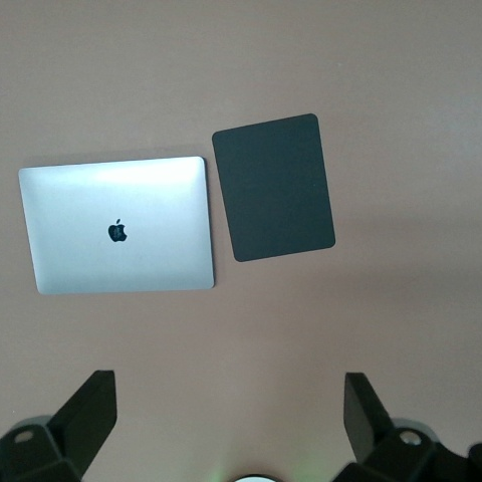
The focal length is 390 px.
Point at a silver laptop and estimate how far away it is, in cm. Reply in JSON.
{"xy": [115, 226], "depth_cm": 62.7}
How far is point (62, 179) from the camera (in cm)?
61.9
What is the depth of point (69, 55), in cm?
59.0
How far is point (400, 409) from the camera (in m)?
0.67
